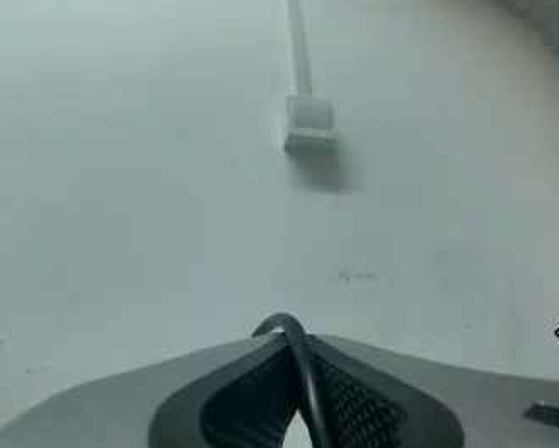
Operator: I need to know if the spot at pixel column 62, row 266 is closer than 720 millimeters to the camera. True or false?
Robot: true
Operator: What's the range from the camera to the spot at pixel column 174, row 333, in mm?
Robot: The spot at pixel column 174, row 333 sits about 338 millimeters away.
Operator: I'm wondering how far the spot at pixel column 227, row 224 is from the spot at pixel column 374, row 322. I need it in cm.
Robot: Best guess: 28.5 centimeters.
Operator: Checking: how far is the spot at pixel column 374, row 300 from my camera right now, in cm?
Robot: It's roughly 40.3 centimeters from the lens.
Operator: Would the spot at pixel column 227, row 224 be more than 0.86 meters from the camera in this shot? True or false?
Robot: false
